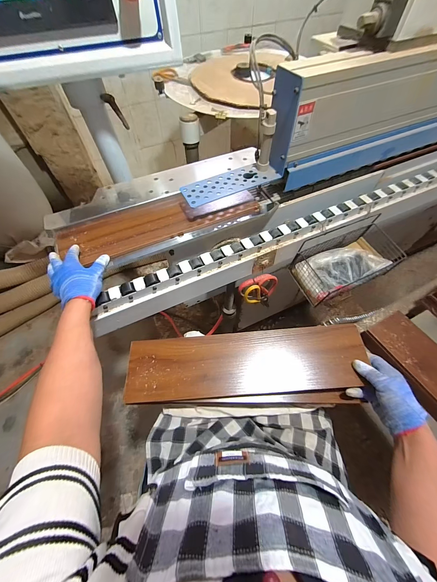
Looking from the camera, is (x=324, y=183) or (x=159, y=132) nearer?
(x=324, y=183)

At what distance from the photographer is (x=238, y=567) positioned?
18.4 centimetres

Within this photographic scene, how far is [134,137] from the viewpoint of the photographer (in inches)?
77.46

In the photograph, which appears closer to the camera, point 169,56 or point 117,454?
point 169,56

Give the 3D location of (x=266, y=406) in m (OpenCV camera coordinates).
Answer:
(0.099, 0.239, 0.476)

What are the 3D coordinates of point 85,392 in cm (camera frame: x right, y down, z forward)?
(-19.3, 14.8, 33.6)

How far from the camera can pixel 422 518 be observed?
314 mm

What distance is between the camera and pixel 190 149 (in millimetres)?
1012

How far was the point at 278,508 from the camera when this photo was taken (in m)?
0.226

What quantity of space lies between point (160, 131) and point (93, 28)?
5.772ft

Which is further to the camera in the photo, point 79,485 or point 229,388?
point 229,388

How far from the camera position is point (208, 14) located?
5.133 feet

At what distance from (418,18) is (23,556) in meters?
0.907

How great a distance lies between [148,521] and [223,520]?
0.073 m

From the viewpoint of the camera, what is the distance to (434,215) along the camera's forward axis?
3.963 ft

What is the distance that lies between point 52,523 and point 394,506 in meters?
0.444

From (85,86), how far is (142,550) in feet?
2.522

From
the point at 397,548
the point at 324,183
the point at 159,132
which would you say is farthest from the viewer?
the point at 159,132

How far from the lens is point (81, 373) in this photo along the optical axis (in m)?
0.343

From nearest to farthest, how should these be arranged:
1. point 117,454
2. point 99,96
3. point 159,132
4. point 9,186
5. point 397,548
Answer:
1. point 397,548
2. point 99,96
3. point 117,454
4. point 9,186
5. point 159,132

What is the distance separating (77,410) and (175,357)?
185mm

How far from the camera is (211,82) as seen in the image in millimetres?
1004

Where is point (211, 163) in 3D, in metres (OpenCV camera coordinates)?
(-0.019, -0.361, 0.654)
